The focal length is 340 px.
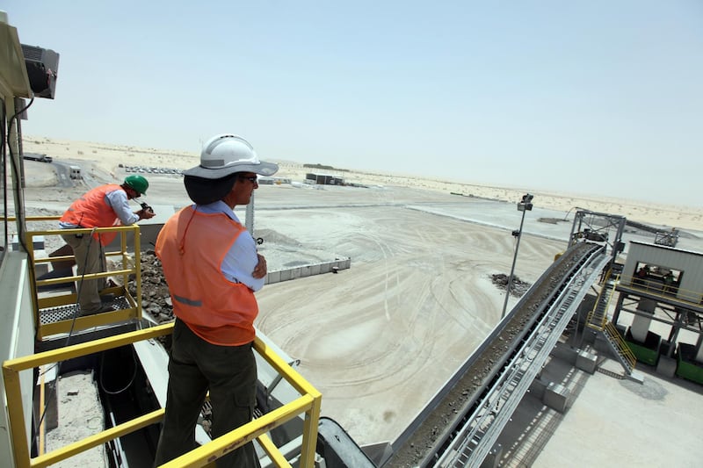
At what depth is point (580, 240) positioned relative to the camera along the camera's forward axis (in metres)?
21.3

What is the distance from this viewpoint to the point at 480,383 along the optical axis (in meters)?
8.79

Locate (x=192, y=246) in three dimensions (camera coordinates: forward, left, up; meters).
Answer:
(2.18, 1.01, -0.08)

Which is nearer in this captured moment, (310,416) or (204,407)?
(310,416)

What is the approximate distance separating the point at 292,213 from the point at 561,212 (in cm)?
5821

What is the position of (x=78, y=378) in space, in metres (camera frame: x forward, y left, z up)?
(6.03, 4.80, -2.53)

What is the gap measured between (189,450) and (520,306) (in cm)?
1199

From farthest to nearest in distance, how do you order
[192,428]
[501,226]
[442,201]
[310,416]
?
[442,201], [501,226], [192,428], [310,416]

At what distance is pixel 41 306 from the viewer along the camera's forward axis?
6172 millimetres

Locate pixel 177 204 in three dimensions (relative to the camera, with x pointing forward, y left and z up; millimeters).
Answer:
(30125, 15243, 2624)

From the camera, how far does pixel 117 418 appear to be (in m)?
5.71

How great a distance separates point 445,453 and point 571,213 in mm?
69603

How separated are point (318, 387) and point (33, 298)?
25.0ft

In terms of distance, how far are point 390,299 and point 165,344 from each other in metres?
12.1

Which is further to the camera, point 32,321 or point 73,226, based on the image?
point 73,226

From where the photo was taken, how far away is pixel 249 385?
7.88 feet

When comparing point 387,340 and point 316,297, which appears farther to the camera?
point 316,297

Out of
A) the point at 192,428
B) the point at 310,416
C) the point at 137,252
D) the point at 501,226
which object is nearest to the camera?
the point at 310,416

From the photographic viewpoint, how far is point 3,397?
2029mm

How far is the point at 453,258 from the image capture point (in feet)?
81.8

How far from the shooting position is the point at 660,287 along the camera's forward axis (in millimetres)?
14602

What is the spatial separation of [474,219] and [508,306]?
91.5 feet

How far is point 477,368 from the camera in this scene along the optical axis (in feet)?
30.6
